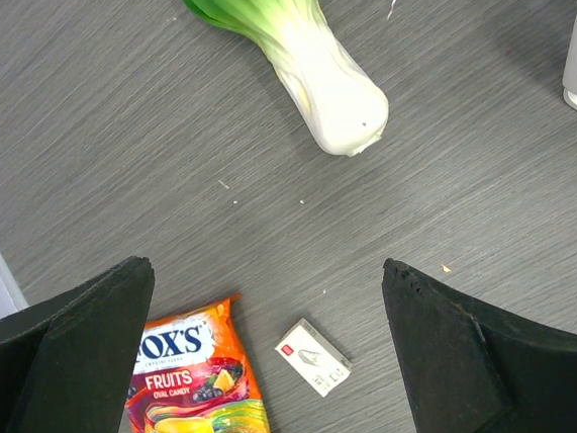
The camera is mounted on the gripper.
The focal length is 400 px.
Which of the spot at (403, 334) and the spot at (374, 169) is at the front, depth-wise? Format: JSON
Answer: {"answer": "spot at (403, 334)"}
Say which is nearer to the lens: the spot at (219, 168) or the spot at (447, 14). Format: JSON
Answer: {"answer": "spot at (447, 14)"}
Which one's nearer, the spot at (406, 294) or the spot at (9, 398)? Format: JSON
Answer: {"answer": "spot at (9, 398)"}
